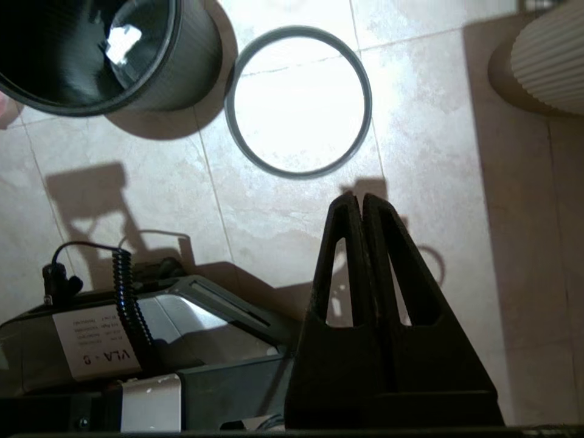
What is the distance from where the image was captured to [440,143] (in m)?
0.68

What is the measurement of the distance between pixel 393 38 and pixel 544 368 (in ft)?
2.27

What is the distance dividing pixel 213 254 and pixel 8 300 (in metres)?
0.42

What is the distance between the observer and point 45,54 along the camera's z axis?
0.57m

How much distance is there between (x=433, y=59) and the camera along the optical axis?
0.65 m

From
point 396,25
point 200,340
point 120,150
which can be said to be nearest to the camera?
point 200,340

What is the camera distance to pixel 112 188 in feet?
2.47

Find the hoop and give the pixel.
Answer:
[298, 100]

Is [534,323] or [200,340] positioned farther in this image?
[534,323]

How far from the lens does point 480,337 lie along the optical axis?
728 mm

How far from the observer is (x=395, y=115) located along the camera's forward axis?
26.70 inches

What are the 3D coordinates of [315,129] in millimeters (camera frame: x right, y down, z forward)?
(43, -159, 699)

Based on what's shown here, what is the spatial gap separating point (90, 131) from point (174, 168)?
0.528 ft

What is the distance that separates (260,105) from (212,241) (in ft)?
0.87

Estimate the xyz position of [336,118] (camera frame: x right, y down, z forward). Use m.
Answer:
(0.080, -0.178, 0.690)

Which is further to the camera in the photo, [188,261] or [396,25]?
[188,261]

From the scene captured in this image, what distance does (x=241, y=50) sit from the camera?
0.68 metres

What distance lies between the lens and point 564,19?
1.448 feet
